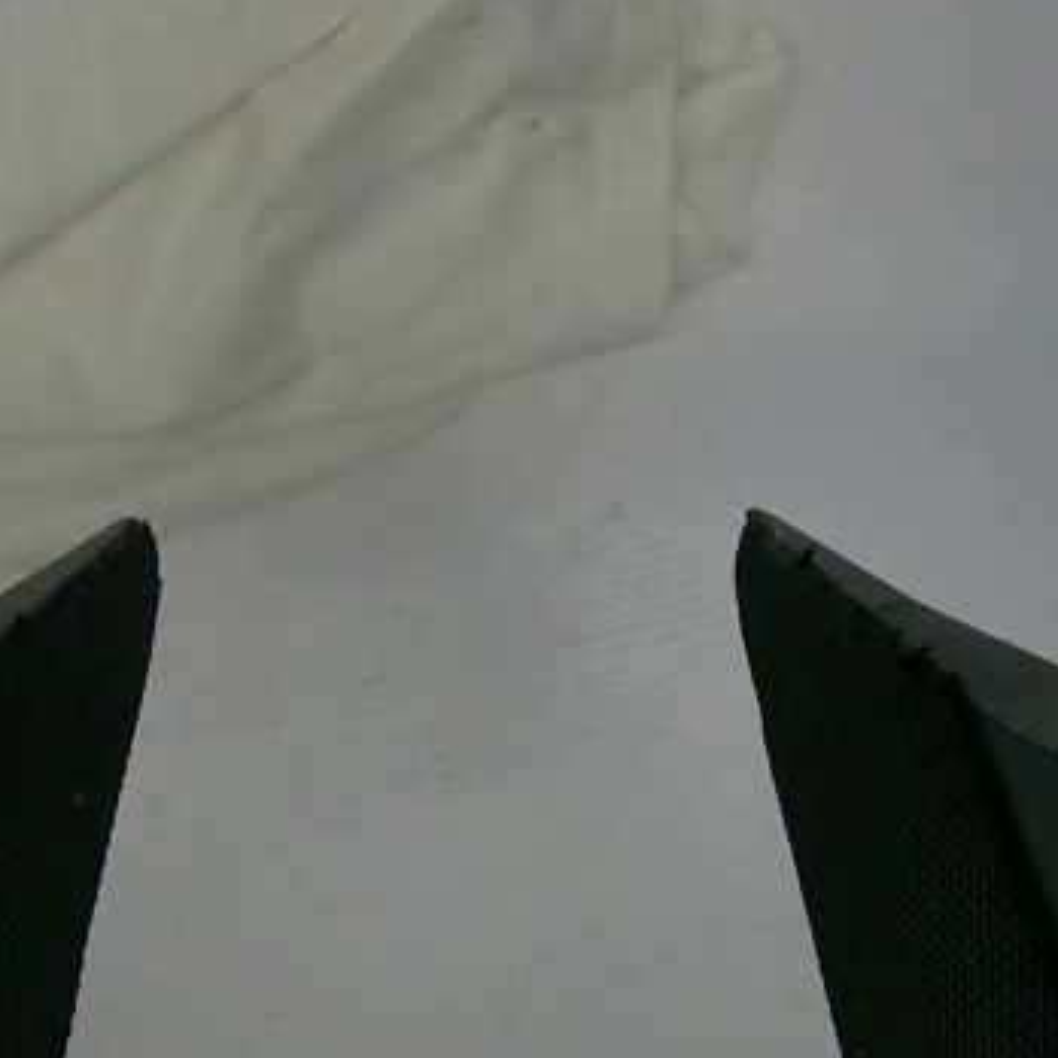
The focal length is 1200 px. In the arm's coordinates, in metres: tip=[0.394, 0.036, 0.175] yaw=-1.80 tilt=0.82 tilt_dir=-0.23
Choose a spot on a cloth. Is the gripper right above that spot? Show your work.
Cloth: pixel (13, 144)
Going straight down, the gripper lands at: (451, 408)
Gap right in the image ≈ -0.110 m
Gap up in the image ≈ 0.067 m
Image right, in the arm's axes = (cos(yaw), sin(yaw)) = (cos(-1.80), sin(-1.80)) = (-0.227, -0.974)
Image up, in the arm's axes = (-sin(yaw), cos(yaw)) = (0.974, -0.227)
Move = gap right × image right + gap up × image up = -0.110 × (-0.227, -0.974) + 0.067 × (0.974, -0.227) = (0.090, 0.092) m
Goal = tip + move = (0.394, 0.036) + (0.090, 0.092) = (0.484, 0.128) m
Length of the move = √(0.090² + 0.092²) = 0.129 m
Lined up (within 0.02 m)? 0.129 ≥ 0.02, so no
